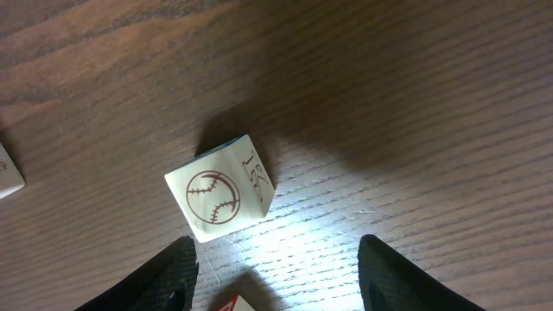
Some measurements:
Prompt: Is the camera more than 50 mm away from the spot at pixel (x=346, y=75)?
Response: Yes

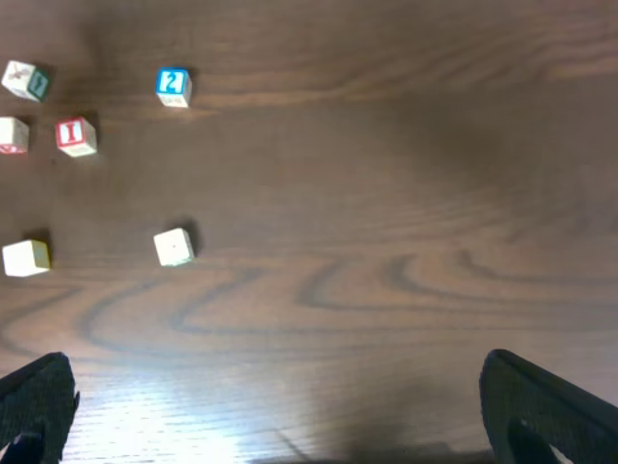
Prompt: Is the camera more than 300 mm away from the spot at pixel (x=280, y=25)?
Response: Yes

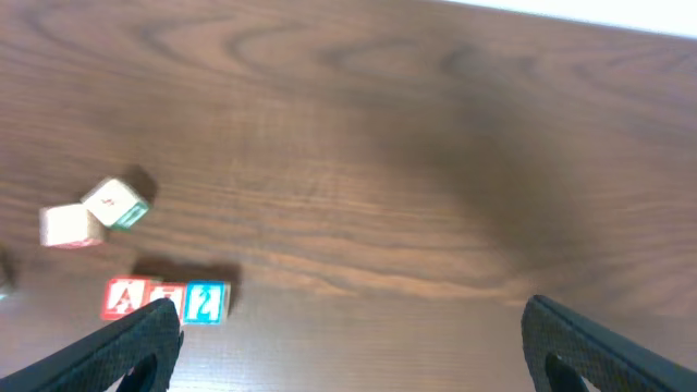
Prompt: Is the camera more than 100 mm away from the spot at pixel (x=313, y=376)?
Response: Yes

